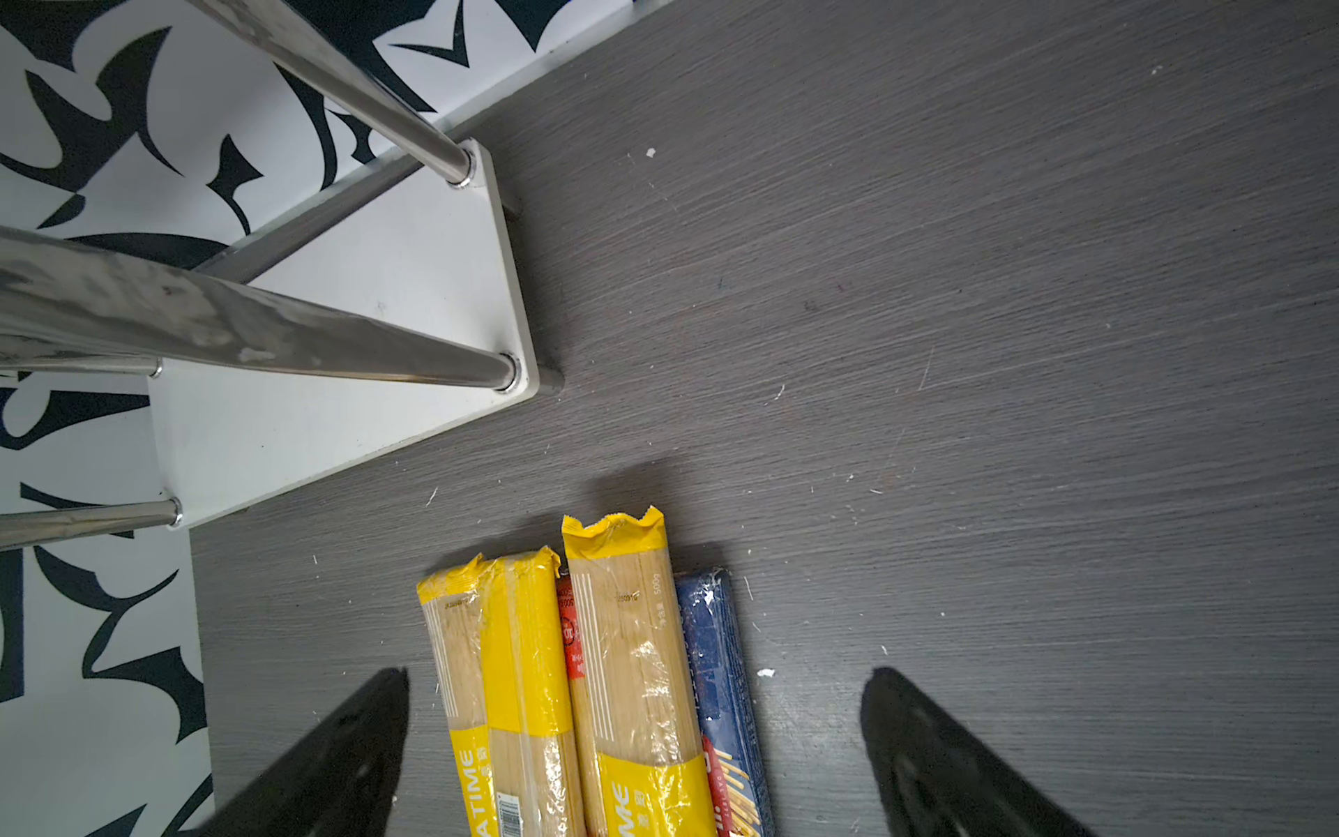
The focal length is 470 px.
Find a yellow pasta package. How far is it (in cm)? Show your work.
Location: (644, 710)
Opposite edges: (586, 683), (688, 669)
Apparent span = sqrt((688 - 586)^2 + (683 - 669)^2) = 103 px
True span: about 7.6 cm
Distance from the camera = focal length * true span / apparent span = 470 * 7.6 / 103 = 34.7 cm
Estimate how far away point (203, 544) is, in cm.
62.1
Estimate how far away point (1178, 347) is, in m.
0.263
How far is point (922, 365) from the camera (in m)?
0.311
